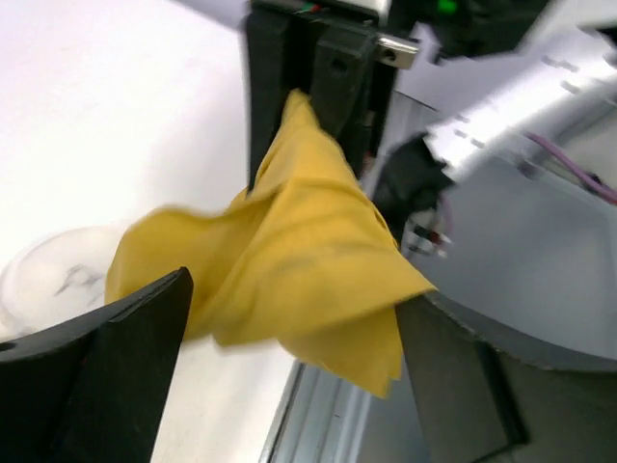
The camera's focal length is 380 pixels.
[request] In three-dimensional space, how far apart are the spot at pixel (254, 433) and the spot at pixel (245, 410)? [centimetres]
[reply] The distance is about 2.6 centimetres.
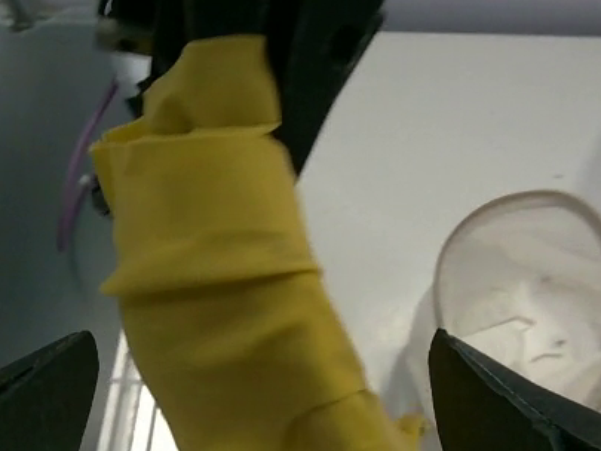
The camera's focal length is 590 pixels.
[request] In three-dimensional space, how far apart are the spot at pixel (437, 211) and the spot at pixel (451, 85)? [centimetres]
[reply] The distance is about 18.2 centimetres.
